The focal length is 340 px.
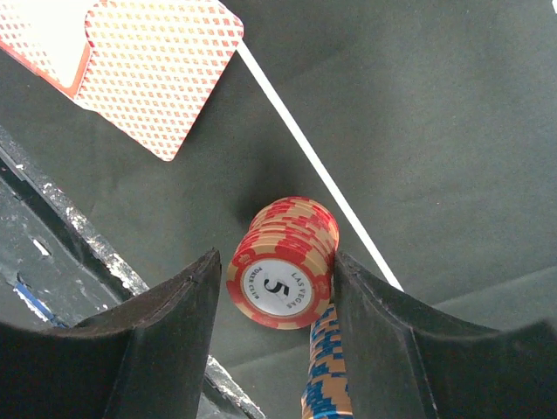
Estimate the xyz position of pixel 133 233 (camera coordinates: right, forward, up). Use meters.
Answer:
(-0.082, 0.193, -0.013)

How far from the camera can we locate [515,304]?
6.30 inches

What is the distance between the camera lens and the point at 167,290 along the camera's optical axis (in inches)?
3.84

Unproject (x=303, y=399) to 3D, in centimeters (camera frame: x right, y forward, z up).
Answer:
(1.1, 14.8, -8.3)

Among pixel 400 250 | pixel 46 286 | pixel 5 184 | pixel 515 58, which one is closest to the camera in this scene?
pixel 515 58

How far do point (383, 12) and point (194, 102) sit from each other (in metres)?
0.076

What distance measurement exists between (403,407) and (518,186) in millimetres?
111

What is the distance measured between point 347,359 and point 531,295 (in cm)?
10.3

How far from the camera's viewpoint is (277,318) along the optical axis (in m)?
0.133

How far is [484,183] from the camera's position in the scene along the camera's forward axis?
0.139m

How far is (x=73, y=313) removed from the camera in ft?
0.798

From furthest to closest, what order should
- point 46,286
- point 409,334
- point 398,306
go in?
point 46,286 > point 398,306 > point 409,334

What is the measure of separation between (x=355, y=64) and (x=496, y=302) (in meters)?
0.128

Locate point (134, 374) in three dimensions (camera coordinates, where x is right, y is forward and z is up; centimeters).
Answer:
(-2.6, 6.1, -3.0)

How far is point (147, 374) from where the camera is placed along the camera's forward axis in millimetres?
66

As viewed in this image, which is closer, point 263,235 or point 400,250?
point 263,235

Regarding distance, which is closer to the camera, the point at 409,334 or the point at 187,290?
the point at 409,334

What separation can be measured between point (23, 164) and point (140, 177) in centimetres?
9.4

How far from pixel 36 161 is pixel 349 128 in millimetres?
167

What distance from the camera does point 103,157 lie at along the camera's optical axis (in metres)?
0.174

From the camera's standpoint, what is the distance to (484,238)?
14.9 centimetres

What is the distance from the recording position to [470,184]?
140 millimetres

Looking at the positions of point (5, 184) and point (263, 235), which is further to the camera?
point (5, 184)
